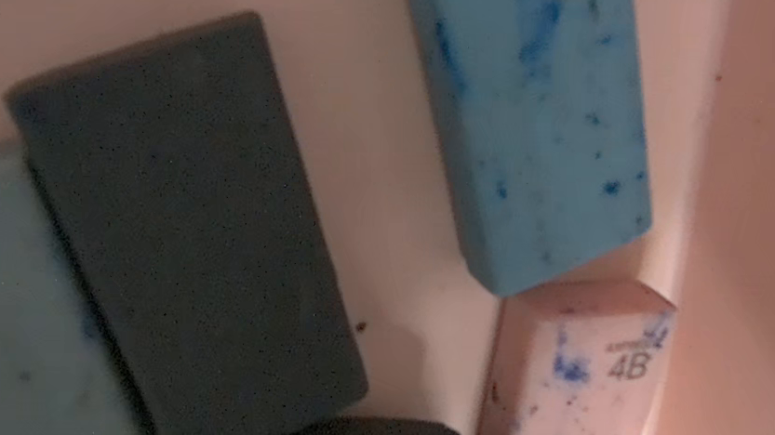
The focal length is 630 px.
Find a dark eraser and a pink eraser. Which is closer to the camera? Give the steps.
Dark eraser: pixel (233, 259), depth ≈ 6.3 cm
Pink eraser: pixel (581, 336), depth ≈ 8.4 cm
Compare the depths: 6.3 < 8.4
Closer to the camera: dark eraser
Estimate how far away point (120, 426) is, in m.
0.07
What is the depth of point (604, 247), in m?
0.08
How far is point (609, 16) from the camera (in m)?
0.07
